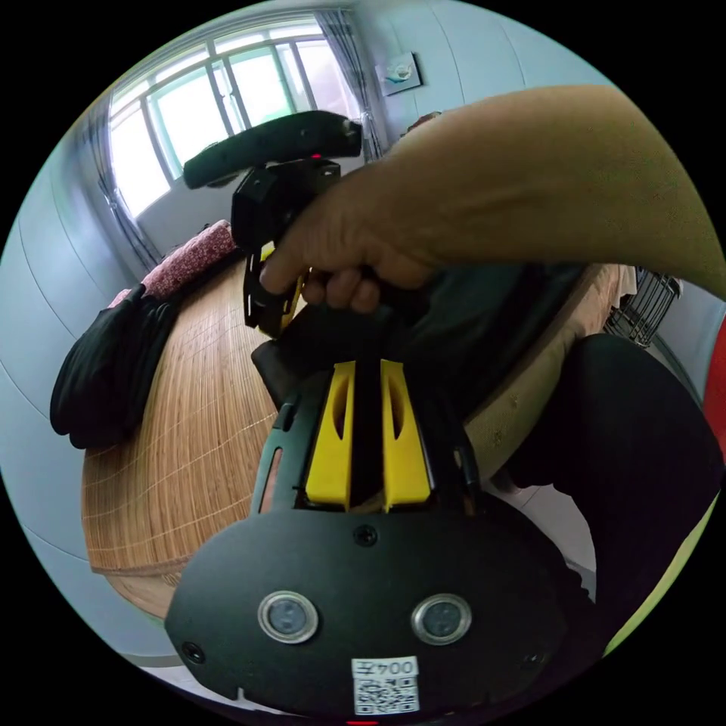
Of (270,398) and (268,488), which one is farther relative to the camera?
(270,398)

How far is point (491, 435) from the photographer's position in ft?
0.536

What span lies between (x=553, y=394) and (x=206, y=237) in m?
0.840

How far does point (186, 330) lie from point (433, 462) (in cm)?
52.6

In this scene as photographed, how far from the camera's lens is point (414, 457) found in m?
0.073

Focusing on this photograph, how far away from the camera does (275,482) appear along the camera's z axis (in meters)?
0.063

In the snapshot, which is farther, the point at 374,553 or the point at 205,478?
the point at 205,478

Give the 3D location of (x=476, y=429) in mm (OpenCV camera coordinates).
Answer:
(92, 49, 159)

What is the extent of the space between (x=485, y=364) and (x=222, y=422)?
274 millimetres

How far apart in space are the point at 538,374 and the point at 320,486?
22.8 cm

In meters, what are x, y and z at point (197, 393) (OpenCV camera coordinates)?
(-0.232, 0.034, 0.242)

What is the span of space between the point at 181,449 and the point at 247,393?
0.387 feet

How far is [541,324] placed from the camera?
177mm

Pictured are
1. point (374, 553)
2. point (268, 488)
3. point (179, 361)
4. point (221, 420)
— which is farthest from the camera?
point (179, 361)

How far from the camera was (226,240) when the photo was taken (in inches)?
18.55

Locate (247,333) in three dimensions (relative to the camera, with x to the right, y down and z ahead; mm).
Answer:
(-178, -54, 294)

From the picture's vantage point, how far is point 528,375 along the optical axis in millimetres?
174

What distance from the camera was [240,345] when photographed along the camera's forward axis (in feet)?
0.920

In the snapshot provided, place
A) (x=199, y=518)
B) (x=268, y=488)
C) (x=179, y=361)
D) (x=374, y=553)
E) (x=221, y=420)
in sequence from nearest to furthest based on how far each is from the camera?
(x=374, y=553)
(x=268, y=488)
(x=199, y=518)
(x=221, y=420)
(x=179, y=361)

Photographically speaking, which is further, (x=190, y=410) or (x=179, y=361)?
(x=179, y=361)

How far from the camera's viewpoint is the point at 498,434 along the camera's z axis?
0.166 meters

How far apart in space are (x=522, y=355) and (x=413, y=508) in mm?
188

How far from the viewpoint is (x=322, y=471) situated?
6.7 centimetres
